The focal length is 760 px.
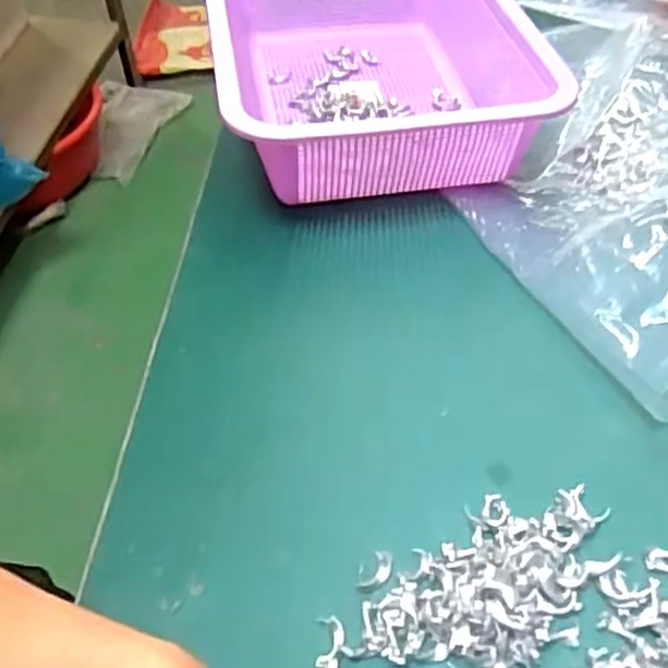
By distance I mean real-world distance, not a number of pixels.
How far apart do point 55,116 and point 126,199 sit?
0.741 feet

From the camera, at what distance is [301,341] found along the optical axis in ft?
1.356

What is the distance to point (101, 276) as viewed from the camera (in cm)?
143.0

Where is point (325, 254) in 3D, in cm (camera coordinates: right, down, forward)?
(-0.5, -5.0, 46.4)

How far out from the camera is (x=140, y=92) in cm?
187.6

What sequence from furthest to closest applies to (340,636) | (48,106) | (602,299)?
(48,106) → (602,299) → (340,636)

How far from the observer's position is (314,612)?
12.72 inches

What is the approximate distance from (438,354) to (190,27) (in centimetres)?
193.3

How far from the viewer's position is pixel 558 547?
33.5 centimetres

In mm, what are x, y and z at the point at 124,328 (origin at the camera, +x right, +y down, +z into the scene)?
(-367, -15, 1362)

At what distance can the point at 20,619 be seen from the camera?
17.9cm

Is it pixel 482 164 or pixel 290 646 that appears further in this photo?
pixel 482 164

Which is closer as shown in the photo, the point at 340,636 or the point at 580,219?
the point at 340,636

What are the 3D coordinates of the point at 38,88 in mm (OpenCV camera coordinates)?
(-628, -527, 1606)

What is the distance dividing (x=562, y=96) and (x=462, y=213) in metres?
0.097

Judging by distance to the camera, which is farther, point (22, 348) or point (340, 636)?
point (22, 348)

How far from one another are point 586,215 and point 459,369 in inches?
5.79

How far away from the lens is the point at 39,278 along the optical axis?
1.446 meters

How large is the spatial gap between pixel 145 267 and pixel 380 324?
1.085 m

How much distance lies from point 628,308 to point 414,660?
0.205 meters

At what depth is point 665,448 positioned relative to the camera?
0.374 m

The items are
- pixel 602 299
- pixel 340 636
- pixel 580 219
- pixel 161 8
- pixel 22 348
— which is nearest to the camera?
pixel 340 636

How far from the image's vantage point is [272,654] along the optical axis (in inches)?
12.39
